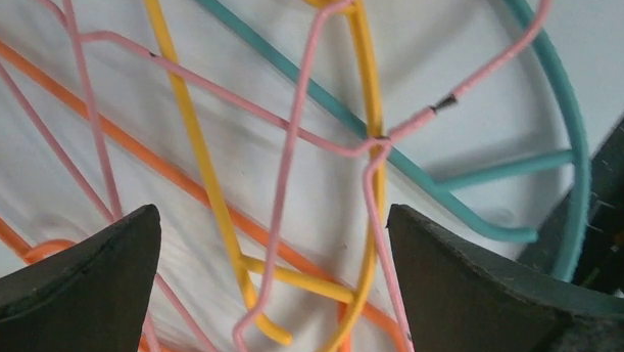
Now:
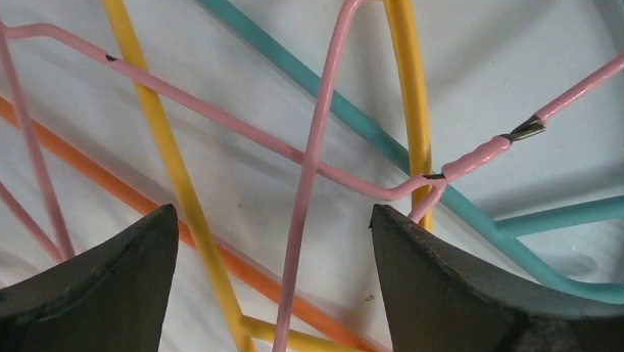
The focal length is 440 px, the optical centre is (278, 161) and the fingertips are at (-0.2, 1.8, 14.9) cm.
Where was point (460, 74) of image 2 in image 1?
[404, 68]
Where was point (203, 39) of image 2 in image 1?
[221, 46]
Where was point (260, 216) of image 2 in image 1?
[259, 180]
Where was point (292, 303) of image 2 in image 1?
[277, 251]
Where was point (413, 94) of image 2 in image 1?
[368, 81]
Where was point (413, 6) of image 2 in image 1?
[368, 20]
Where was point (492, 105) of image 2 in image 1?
[428, 91]
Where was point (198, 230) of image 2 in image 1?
[213, 194]
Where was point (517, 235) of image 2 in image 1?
[450, 190]
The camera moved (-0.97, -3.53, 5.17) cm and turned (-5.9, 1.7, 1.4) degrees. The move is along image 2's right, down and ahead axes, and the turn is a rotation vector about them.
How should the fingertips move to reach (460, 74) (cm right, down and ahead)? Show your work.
Match in image 1: (404, 68)
Lens distortion: small
Corrected for the turn = (404, 68) rotated by (5.9, -1.7, -1.4) degrees = (390, 17)
Disparity in x = 390 - 460 = -70 px
Pixels from centre = 390 - 278 = 112 px
Depth = (focal length × move right - pixels from centre × move ahead) / disparity = (440 × (-0.97) - 112 × 5.17) / (-70) = (-426.8 - 579.04) / (-70) = -1005.84 / (-70) = 14.4 cm
Right of the camera = (x - centre x) × depth / focal length = (460 - 278) × 14.4 / 440 = 6.0 cm
Down from the camera = (y - centre y) × depth / focal length = (74 - 161) × 14.4 / 440 = -2.8 cm
From the fingertips = (right, down, depth) - fingertips = (6.0, -2.8, 14.4) - (-0.2, 1.8, 14.9) = (6.2, -4.6, -0.5) cm
If I closed now, would that point be between the fingertips? no
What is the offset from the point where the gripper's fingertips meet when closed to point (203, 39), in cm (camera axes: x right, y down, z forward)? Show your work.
Match in image 1: (221, 46)
Lens distortion: small
Corrected for the turn = (221, 46) rotated by (5.9, -1.7, -1.4) degrees = (202, -3)
Disparity in y = -3 - 39 = -42 px
Pixels from centre = -3 - 161 = -164 px
Depth = (focal length × move down - pixels from centre × move ahead) / disparity = (440 × (-3.53) - (-164) × 5.17) / (-42) = (-1553.2 - (-847.88)) / (-42) = -705.32 / (-42) = 16.8 cm
Right of the camera = (x - centre x) × depth / focal length = (203 - 278) × 16.8 / 440 = -2.9 cm
Down from the camera = (y - centre y) × depth / focal length = (39 - 161) × 16.8 / 440 = -4.7 cm
From the fingertips = (right, down, depth) - fingertips = (-2.9, -4.7, 16.8) - (-0.2, 1.8, 14.9) = (-2.7, -6.5, 1.9) cm
If I closed now, would that point be between the fingertips? no
